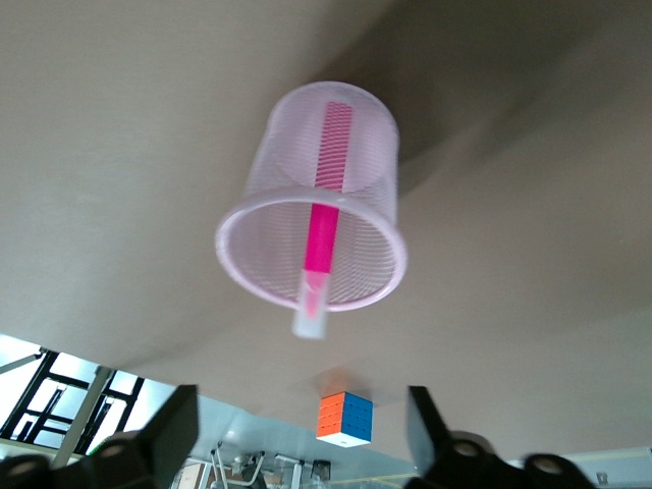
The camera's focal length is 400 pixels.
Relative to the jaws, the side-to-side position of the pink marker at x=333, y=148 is 0.012 meters to the right.
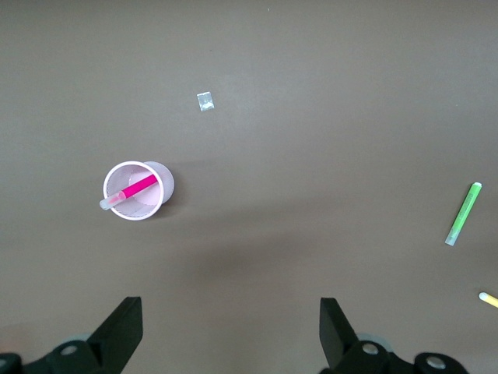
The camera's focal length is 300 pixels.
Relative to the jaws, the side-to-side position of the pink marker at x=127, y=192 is 0.179 meters to the left.
